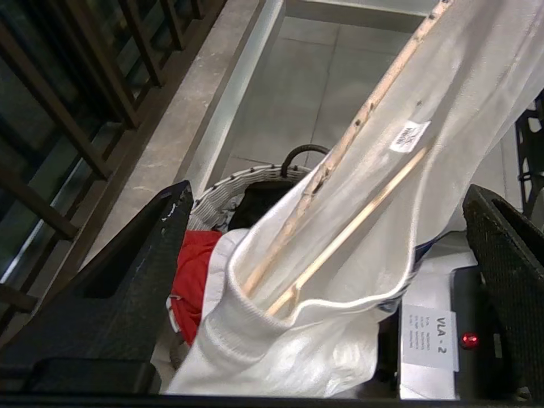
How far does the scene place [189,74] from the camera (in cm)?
95.8

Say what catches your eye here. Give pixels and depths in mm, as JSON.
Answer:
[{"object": "laundry basket", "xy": [239, 184], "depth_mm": 701}, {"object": "red cloth", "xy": [194, 277], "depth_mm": 586}]

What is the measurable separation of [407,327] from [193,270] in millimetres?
370

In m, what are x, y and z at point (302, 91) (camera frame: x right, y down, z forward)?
(0.113, -0.410, 1.346)

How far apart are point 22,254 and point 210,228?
0.311 metres

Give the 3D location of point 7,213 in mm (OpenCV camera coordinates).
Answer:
(-402, 15, 587)

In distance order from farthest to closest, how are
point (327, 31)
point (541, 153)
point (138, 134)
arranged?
point (327, 31) > point (138, 134) > point (541, 153)

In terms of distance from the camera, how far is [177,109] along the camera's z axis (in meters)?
0.896

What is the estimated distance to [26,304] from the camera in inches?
23.81

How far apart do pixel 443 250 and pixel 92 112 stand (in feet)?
2.469

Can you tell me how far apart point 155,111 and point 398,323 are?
2.189ft

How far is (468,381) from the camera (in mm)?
566

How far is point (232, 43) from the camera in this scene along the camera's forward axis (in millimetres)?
1028

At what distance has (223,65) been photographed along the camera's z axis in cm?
98.1

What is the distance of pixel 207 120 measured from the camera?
0.901 m

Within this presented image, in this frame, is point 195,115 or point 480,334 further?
point 195,115

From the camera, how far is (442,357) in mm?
585
